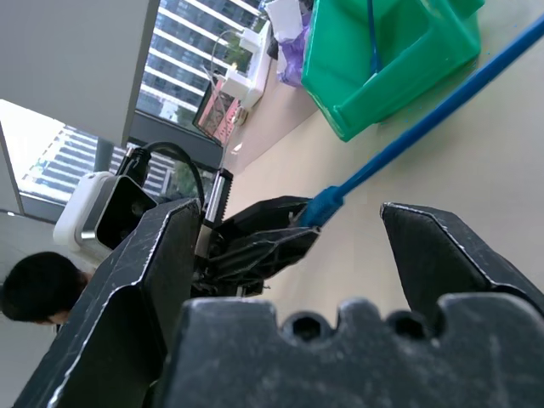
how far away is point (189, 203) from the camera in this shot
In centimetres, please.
Close to 9.7 cm.
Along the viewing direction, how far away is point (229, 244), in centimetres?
Point (229, 244) sits about 18.5 cm away.
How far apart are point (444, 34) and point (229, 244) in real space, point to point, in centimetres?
Approximately 17.8 cm.
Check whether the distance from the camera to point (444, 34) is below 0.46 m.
yes
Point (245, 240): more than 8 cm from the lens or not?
yes
